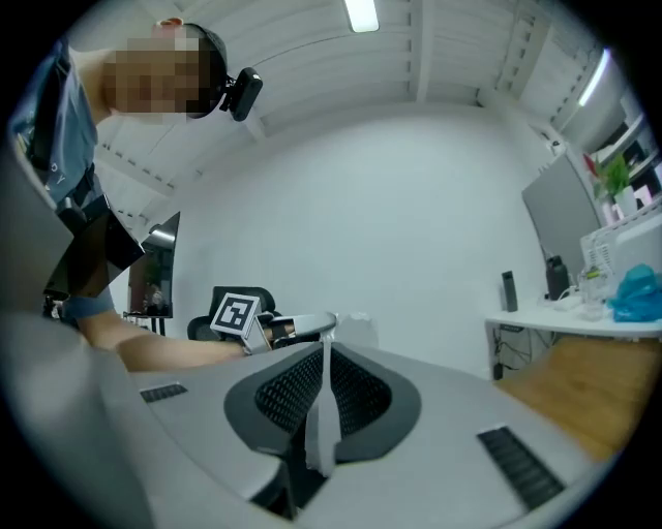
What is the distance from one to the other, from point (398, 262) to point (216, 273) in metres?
1.279

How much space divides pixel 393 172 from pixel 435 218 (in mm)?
405

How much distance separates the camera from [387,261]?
2.652 ft

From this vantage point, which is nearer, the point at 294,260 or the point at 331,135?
the point at 294,260

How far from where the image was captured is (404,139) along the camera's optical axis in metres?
0.917

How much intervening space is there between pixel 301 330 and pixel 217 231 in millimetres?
1350

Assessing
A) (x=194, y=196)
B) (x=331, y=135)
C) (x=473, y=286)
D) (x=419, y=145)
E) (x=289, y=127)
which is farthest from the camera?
(x=194, y=196)

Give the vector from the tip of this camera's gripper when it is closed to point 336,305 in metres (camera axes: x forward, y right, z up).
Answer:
(0.718, 0.038, -0.175)

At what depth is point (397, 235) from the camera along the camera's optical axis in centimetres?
82.0

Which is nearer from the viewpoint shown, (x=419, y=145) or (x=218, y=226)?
(x=419, y=145)

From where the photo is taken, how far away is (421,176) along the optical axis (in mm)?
844

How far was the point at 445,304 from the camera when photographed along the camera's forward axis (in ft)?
2.295

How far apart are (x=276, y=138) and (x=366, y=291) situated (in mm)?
1552

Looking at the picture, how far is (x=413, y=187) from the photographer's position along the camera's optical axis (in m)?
0.845

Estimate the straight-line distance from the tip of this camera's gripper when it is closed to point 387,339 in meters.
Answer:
0.777

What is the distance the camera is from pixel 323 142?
41.83 inches

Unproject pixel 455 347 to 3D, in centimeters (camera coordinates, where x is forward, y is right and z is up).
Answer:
(63.9, 66.5, -45.2)

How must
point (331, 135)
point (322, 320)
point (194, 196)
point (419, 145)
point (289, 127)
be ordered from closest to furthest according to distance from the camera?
point (322, 320), point (419, 145), point (331, 135), point (289, 127), point (194, 196)

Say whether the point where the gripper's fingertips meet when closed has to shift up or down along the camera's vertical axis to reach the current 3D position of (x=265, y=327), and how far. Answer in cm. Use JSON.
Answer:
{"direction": "down", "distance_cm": 3.5}

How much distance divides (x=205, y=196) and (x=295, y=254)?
4.352ft

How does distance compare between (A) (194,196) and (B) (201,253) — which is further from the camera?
(A) (194,196)

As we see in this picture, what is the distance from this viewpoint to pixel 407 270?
77.7 centimetres

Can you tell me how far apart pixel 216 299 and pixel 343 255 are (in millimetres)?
662

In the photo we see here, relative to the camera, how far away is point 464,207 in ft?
2.459

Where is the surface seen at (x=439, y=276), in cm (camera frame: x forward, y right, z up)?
(73.2, 57.5, -7.0)

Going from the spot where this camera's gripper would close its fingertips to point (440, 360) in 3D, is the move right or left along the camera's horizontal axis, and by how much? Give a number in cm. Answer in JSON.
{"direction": "right", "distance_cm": 58.6}

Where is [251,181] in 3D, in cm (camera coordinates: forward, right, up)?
(115.2, -67.0, 69.6)
